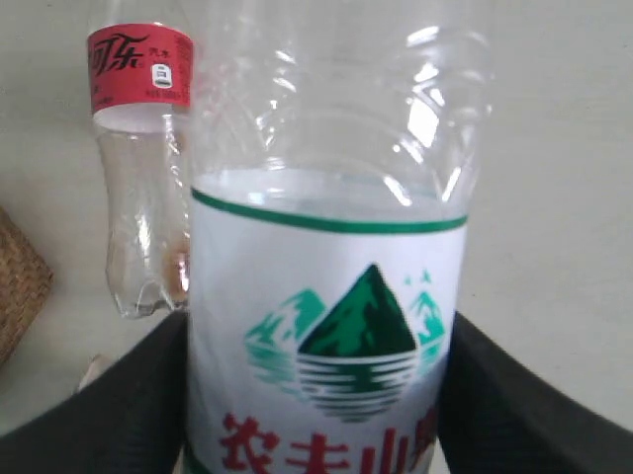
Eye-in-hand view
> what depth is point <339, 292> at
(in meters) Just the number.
0.081
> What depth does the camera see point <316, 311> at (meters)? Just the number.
0.081
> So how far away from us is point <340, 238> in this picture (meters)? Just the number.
0.080
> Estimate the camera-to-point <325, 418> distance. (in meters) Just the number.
0.086
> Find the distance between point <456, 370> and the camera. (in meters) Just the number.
0.098
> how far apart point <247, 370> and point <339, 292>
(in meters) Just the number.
0.022
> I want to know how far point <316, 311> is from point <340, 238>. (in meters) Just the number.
0.013
